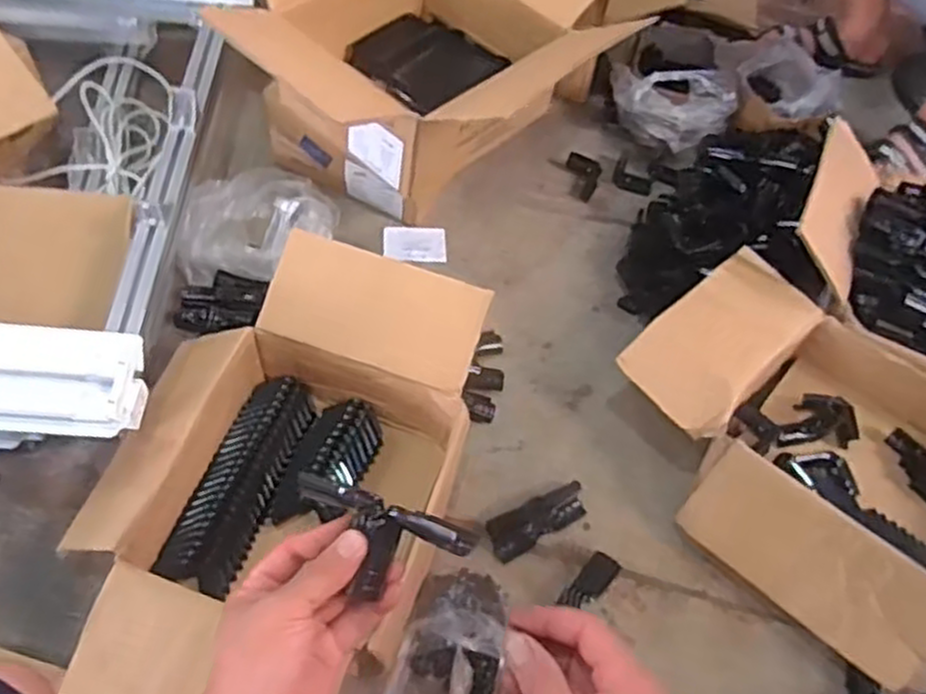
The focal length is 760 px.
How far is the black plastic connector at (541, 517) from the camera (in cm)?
93.4
